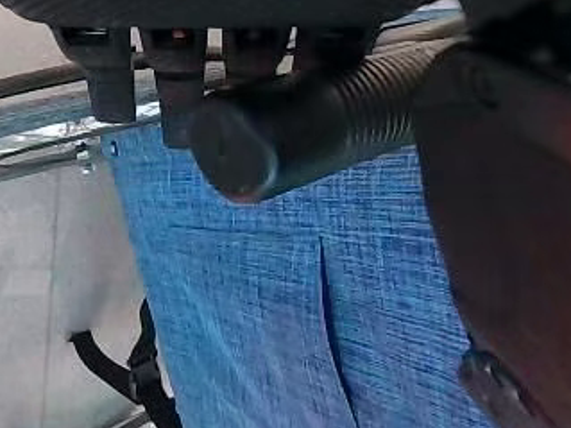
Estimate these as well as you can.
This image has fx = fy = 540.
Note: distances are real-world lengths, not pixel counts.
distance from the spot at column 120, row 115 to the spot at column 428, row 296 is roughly nineteen centimetres
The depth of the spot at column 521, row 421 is nine centimetres.
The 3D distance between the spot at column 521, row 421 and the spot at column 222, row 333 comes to thirty-six centimetres.
